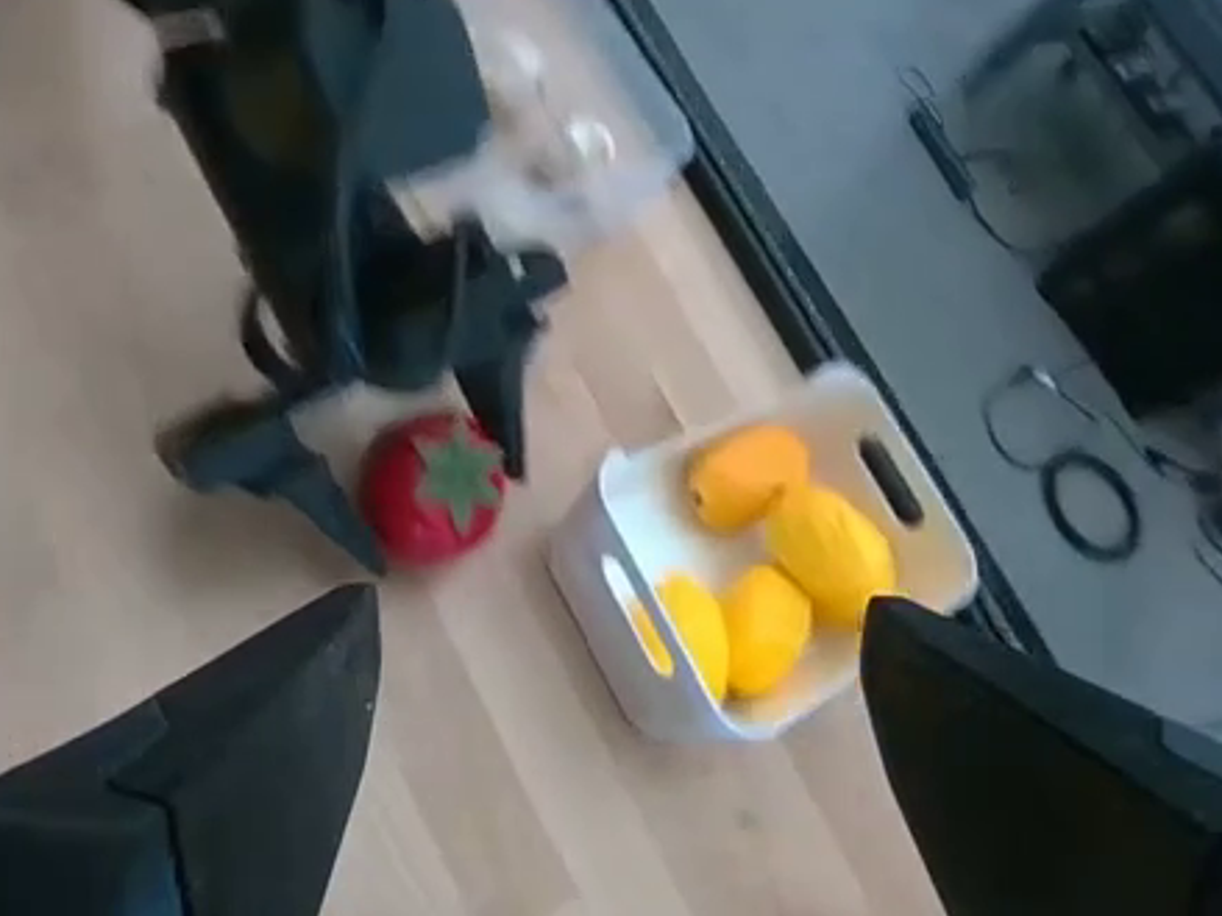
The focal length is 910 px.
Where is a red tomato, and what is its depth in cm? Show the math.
Pixel: (435, 477)
Edges: (402, 424), (465, 549)
Size in pixels = √((465 − 402)² + (549 − 424)²) = 140 px
Physical size ≈ 6.2 cm
Depth = focal length × physical size ÷ size in pixels = 910 × 6.2 ÷ 140 = 40.3 cm
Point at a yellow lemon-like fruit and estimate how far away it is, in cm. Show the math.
Pixel: (825, 538)
Edges: (799, 583), (864, 518)
Size in pixels = √((864 − 799)² + (583 − 518)²) = 92 px
Physical size ≈ 4.5 cm
Depth = focal length × physical size ÷ size in pixels = 910 × 4.5 ÷ 92 = 44.5 cm
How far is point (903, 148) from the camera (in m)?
2.336
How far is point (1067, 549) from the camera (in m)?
1.944
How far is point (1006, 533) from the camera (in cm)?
188.3
